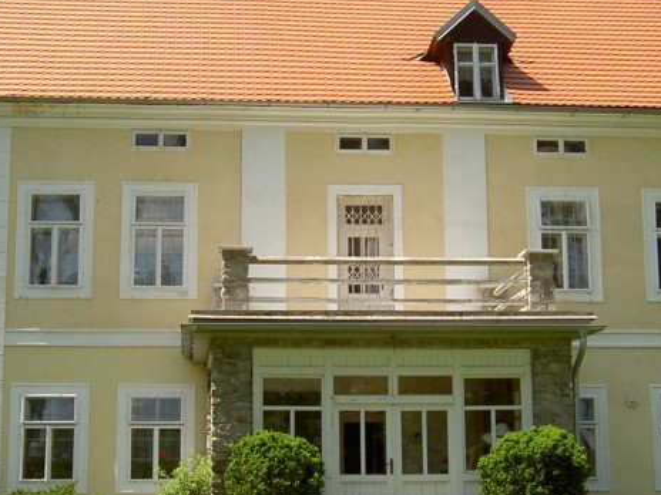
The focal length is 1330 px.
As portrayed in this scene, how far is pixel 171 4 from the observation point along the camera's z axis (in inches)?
973

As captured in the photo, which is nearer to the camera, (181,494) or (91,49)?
(181,494)

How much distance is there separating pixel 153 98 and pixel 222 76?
58.1 inches

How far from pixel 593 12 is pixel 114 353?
11.5 metres

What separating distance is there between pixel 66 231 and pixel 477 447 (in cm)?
744

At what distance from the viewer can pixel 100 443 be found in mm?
20902

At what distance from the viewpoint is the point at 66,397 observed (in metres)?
21.0

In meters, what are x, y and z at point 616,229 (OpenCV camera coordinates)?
(4.80, -0.30, 22.27)

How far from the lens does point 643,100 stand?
2276 centimetres

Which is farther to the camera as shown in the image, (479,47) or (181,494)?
(479,47)

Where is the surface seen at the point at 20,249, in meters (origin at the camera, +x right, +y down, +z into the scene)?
(-4.97, 0.03, 21.40)

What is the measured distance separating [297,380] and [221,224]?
3.09 m

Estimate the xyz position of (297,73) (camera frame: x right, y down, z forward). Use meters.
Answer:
(-0.58, -3.01, 22.93)

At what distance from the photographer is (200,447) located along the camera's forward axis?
2096cm

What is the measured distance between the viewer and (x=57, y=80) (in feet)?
72.4

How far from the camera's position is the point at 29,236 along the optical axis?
21.5 m

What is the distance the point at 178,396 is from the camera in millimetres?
21174

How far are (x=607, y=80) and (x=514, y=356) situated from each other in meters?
5.95

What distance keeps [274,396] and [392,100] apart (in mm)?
5480

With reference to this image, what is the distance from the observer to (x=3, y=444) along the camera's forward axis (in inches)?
816
